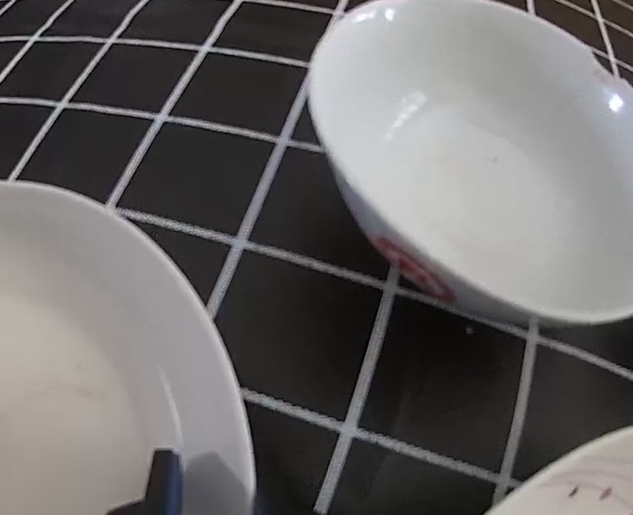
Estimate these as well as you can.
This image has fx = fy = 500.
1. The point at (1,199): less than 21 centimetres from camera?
Yes
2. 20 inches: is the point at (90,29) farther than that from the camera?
No
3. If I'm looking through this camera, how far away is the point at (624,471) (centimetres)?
10.7 centimetres
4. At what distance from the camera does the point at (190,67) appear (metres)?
0.202 metres
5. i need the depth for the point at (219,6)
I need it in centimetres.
22.7 centimetres
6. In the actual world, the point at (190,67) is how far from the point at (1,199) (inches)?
4.2 inches
